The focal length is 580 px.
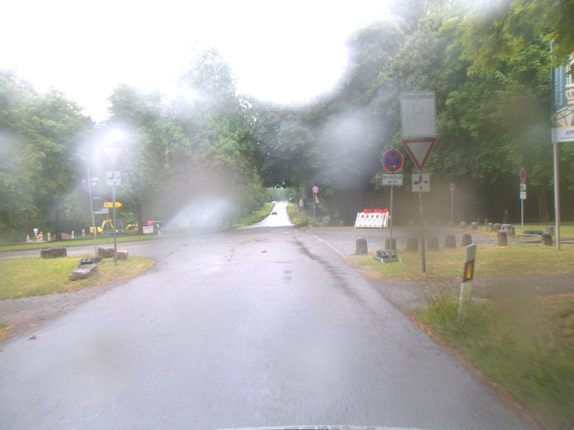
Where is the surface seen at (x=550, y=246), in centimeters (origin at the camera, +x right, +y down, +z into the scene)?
(850, 97, 1853)

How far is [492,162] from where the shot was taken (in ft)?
142

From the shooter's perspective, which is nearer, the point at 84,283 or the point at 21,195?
the point at 84,283

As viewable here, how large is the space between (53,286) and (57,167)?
35.7 m

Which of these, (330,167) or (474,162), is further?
(330,167)

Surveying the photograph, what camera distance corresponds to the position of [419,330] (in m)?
7.36

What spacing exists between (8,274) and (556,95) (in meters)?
17.9

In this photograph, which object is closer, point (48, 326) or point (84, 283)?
point (48, 326)

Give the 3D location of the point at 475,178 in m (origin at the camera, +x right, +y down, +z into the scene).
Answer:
(15.38, -2.84, 46.85)

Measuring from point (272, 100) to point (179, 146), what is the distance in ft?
29.7

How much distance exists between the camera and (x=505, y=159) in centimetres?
4251

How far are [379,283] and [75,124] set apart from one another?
40032 millimetres

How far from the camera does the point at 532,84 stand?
120 feet

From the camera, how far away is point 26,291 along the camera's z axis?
13258mm

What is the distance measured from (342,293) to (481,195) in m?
47.1

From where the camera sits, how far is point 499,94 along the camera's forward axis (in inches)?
1425

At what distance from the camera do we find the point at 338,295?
404 inches

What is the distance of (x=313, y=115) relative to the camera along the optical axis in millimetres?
50191

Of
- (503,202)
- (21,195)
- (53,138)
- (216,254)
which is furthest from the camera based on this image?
(503,202)

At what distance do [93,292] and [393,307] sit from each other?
679cm

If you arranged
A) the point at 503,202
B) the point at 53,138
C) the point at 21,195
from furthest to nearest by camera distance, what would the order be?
the point at 503,202 > the point at 53,138 > the point at 21,195

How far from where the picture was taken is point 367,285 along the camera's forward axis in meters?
11.3

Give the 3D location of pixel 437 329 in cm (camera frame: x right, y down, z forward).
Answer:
(193, 140, 741)
